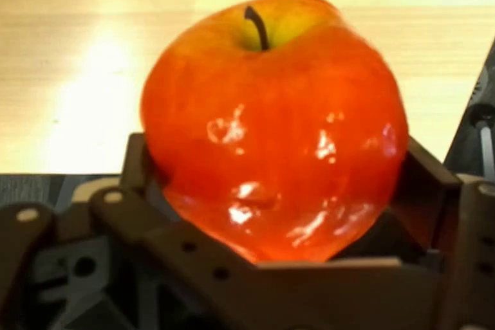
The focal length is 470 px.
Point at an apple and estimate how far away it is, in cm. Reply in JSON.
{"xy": [272, 141], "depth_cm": 12.1}
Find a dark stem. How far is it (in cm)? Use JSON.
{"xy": [261, 31], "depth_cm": 14.9}
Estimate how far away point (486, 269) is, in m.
0.085
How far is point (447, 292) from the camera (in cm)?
7.7
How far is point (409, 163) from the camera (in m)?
0.138
